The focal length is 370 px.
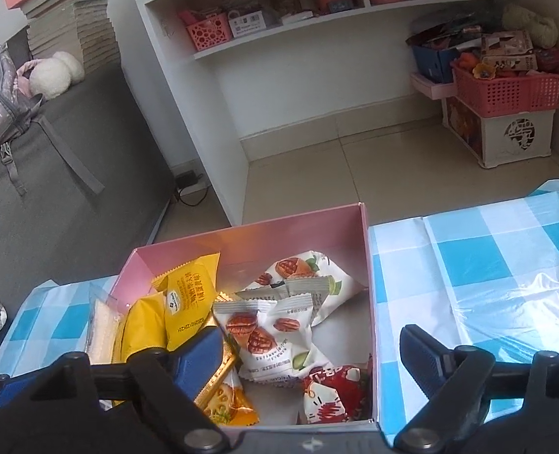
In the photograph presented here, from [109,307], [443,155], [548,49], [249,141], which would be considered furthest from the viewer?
[249,141]

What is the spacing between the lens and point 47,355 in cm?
35.7

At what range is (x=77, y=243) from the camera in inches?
27.46

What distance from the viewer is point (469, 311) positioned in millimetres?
248

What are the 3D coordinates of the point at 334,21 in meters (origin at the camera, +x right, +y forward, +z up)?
(0.158, 1.013, 0.644)

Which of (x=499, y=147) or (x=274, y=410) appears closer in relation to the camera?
(x=274, y=410)

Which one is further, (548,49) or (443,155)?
(443,155)

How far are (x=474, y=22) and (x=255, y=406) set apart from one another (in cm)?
109.1

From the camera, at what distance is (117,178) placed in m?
0.895

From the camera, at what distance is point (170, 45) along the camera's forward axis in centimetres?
75.0

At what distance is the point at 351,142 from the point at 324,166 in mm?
152

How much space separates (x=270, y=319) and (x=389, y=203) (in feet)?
2.426

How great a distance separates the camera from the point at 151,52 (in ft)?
3.353

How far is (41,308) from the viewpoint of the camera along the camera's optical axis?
1.412 feet

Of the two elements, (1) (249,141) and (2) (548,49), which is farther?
(1) (249,141)

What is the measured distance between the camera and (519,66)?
68.0 cm

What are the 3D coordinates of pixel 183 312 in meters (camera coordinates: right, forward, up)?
(-0.080, 0.291, -0.070)

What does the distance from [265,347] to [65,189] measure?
0.664 meters

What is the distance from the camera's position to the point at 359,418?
183mm

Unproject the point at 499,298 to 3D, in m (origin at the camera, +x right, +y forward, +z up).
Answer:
(0.172, 0.247, -0.055)

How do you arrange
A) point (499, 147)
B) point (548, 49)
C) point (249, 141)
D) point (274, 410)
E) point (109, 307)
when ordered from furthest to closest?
1. point (249, 141)
2. point (499, 147)
3. point (548, 49)
4. point (109, 307)
5. point (274, 410)

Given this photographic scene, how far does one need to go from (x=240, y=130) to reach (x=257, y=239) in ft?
3.161

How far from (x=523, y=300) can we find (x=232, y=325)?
0.729ft
